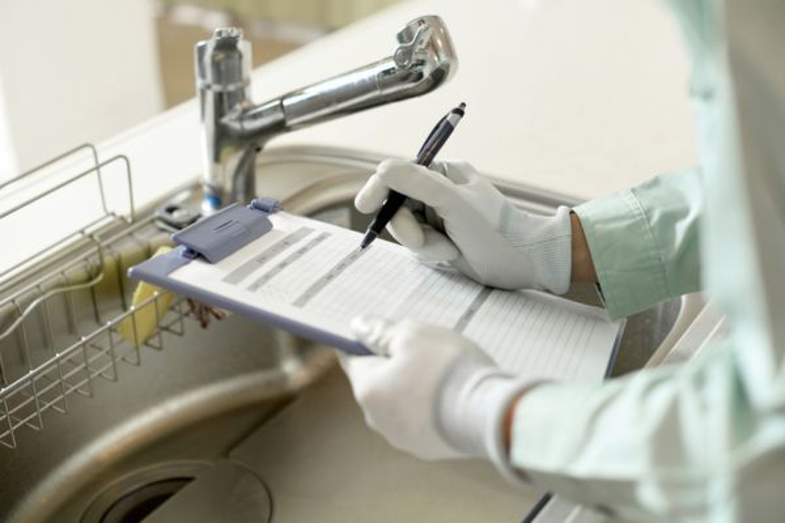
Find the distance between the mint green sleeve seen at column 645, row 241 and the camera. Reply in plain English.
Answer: Close to 981 mm.
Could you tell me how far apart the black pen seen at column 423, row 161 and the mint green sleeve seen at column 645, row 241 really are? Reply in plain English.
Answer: 166 mm or so.
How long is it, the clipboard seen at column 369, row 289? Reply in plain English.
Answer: Roughly 332 mm at its longest.
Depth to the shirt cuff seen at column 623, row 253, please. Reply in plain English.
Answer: Depth: 994 mm.
